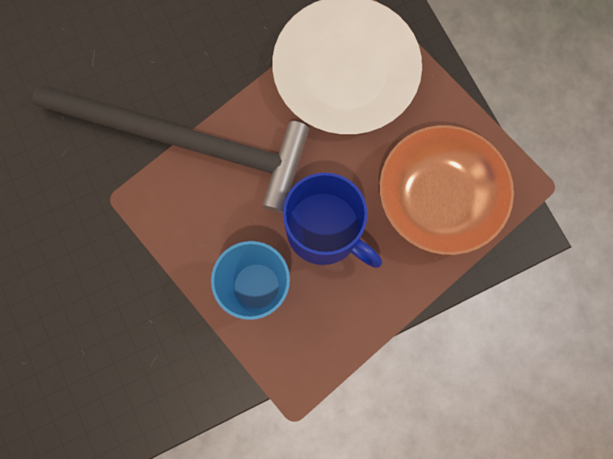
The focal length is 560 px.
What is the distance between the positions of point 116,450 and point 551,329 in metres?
1.294

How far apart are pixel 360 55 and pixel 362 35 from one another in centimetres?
2.8

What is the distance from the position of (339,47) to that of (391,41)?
67 mm

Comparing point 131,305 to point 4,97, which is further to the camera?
point 4,97

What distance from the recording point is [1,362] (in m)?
0.655

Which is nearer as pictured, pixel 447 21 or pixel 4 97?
pixel 4 97

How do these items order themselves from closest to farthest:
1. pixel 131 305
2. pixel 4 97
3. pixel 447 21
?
pixel 131 305
pixel 4 97
pixel 447 21

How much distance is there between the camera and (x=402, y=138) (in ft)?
2.319

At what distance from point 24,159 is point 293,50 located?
1.193 ft

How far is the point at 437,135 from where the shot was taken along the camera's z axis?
0.676 m

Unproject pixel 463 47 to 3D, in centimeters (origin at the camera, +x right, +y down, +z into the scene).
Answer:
(48.1, -55.9, 173.3)

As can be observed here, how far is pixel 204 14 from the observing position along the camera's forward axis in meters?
0.740

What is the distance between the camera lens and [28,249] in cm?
68.1

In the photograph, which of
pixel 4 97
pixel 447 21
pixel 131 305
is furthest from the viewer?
pixel 447 21

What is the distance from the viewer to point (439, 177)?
27.27 inches

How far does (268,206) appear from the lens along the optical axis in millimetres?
665

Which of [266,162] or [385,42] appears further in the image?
[385,42]

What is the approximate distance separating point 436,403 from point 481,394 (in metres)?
0.126

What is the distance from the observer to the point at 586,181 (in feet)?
5.418

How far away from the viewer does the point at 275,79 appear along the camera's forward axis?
697 mm

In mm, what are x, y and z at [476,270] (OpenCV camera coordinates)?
(204, 49, 675)

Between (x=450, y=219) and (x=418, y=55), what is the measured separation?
20.8cm

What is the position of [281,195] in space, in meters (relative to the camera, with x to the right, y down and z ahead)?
(-0.029, -0.040, 0.667)
